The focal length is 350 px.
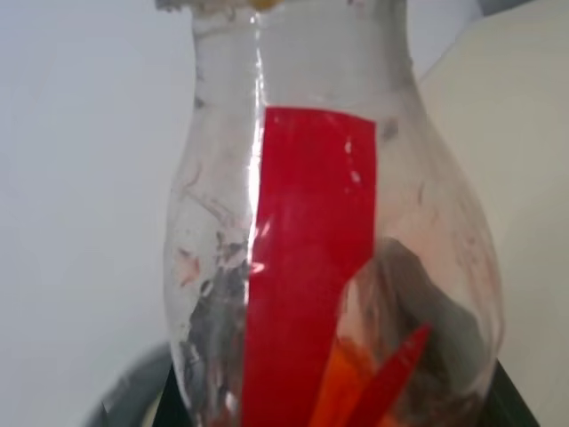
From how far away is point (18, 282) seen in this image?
37.2 centimetres

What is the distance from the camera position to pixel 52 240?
1.264ft

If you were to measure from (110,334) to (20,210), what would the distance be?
0.17 meters

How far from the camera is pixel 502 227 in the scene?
307 millimetres

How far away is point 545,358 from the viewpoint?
0.22 metres

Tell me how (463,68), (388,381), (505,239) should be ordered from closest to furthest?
(388,381) → (505,239) → (463,68)

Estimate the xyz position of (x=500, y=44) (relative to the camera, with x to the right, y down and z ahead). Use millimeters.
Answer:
(355, -283, 572)

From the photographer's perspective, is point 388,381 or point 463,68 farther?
point 463,68

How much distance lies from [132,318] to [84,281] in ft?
0.24

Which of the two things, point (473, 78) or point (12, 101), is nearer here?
point (12, 101)

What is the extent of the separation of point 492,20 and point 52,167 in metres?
0.78

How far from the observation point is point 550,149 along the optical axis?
13.50 inches

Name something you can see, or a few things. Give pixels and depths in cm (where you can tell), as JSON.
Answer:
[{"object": "little red drink", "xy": [356, 382], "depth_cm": 4.6}, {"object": "bottle", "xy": [329, 259]}]

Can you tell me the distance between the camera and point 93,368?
0.42 m

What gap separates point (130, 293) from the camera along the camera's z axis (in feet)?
1.42

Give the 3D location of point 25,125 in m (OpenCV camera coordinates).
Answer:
(-0.274, -0.094, 0.366)

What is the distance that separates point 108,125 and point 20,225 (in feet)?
0.47

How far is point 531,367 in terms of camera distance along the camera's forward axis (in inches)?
8.74
